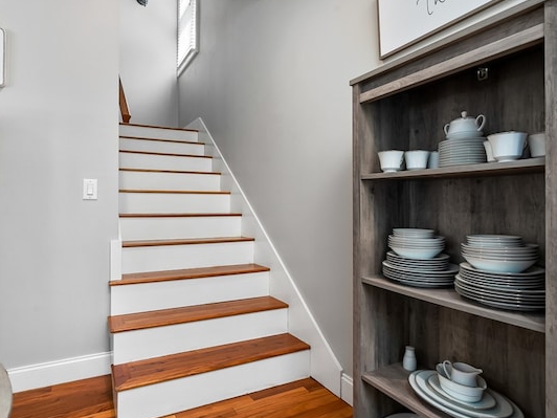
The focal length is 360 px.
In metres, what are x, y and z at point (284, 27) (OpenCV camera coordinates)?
(0.03, -1.15, 2.29)

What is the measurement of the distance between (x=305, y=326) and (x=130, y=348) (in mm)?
942

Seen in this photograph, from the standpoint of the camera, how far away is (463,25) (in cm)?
125

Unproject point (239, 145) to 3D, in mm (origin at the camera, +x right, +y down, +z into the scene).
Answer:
(-327, -526, 2941)

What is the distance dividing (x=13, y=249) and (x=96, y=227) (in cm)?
41

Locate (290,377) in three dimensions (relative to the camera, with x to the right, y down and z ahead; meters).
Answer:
(0.06, 0.91, 1.95)

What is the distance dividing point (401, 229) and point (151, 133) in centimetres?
305

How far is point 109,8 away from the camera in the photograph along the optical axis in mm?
2008

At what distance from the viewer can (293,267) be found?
219 cm

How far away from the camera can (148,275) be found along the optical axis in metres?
2.14

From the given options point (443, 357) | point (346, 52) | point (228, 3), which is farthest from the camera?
point (228, 3)

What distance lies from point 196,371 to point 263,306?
572 millimetres

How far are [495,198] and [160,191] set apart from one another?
2.20 m

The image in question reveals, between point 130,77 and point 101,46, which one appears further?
point 130,77

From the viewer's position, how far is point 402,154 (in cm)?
123

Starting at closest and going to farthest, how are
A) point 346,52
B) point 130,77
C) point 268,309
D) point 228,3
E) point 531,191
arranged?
point 531,191 → point 346,52 → point 268,309 → point 228,3 → point 130,77

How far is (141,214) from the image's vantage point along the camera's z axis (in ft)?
8.13

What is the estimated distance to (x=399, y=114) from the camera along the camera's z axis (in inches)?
56.5

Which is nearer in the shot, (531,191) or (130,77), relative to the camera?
(531,191)

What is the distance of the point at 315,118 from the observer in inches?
77.9

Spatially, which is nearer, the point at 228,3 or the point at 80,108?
the point at 80,108

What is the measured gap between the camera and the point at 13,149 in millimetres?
1776

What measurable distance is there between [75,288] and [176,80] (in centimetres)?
405
